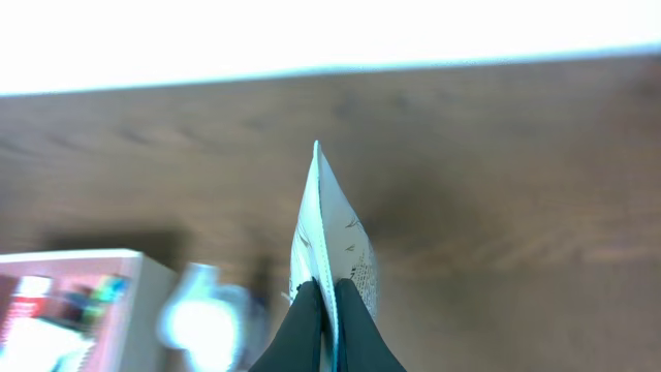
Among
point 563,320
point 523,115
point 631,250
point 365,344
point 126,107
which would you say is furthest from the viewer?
point 126,107

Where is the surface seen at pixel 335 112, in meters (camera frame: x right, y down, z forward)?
(0.012, -0.116, 0.537)

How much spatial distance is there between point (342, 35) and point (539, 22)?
310 millimetres

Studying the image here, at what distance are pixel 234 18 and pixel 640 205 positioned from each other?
2.020 ft

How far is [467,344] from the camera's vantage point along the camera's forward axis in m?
0.369

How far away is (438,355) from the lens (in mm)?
365

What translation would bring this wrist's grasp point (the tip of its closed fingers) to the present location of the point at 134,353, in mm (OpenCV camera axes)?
(-182, 125, 219)

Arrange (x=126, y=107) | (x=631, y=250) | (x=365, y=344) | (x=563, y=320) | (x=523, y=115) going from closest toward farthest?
(x=365, y=344) < (x=563, y=320) < (x=631, y=250) < (x=523, y=115) < (x=126, y=107)

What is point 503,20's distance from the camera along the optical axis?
51.2 centimetres

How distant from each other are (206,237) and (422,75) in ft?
1.409

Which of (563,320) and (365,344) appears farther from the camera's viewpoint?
(563,320)

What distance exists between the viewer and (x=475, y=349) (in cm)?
36.6

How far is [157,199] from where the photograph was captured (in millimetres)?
470

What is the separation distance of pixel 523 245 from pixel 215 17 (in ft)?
1.717

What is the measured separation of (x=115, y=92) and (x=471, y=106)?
0.599 metres

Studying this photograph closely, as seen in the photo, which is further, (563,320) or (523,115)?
(523,115)

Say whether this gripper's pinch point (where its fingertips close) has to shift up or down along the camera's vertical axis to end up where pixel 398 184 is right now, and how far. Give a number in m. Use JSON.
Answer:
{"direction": "up", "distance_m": 0.035}

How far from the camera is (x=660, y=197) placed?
44.6 cm

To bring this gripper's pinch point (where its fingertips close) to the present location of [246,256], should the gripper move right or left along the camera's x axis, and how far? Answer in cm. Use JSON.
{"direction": "left", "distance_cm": 10.3}

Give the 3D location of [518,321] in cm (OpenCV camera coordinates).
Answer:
(21.8, 15.6, 37.8)

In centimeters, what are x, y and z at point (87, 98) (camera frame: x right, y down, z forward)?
(-41.2, -14.7, 56.9)

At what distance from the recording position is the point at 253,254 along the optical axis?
42.7cm

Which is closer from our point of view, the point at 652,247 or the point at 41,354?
the point at 41,354

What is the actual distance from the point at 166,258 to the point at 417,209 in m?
0.334

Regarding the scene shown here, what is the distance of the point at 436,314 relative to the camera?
386 millimetres

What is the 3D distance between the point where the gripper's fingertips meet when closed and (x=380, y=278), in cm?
32.9

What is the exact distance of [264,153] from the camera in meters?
0.502
